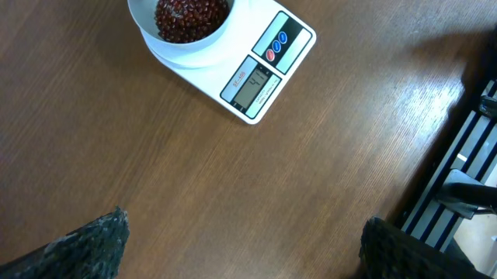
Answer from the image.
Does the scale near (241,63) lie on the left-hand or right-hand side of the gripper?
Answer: left
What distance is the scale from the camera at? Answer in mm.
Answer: 331
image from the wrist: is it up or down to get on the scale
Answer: up
